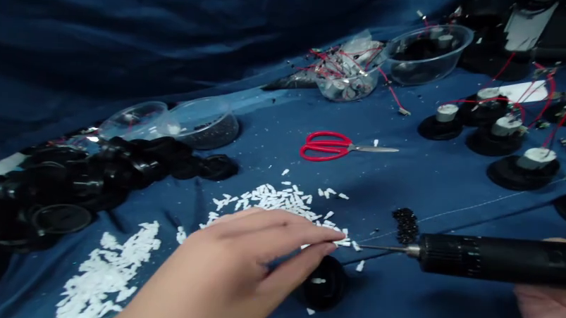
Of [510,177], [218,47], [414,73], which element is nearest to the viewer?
[510,177]

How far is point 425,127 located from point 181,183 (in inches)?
15.77

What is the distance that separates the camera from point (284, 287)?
0.123 m

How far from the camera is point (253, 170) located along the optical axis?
363 mm

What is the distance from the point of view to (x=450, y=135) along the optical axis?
29.9 centimetres

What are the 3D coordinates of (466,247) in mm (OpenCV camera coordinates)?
(111, 70, 107)

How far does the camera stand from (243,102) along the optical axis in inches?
21.84

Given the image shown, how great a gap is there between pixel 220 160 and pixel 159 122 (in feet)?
0.891

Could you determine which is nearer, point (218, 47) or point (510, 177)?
point (510, 177)

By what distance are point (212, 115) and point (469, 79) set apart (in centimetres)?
50.4

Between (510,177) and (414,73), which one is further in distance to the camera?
(414,73)

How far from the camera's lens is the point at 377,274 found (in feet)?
0.592

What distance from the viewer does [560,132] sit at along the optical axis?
0.764ft

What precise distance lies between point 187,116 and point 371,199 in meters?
0.477

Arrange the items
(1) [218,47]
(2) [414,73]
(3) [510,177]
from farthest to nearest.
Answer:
(1) [218,47] > (2) [414,73] > (3) [510,177]

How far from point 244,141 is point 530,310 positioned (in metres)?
0.447

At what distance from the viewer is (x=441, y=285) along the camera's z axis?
0.510ft

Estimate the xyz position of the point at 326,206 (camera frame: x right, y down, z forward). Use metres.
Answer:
(0.055, 0.079, 0.267)

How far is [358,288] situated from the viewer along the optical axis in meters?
0.175

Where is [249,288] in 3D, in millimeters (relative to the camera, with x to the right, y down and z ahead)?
(-19, 95, 112)

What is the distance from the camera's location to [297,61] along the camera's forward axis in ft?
1.639

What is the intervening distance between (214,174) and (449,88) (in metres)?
0.434
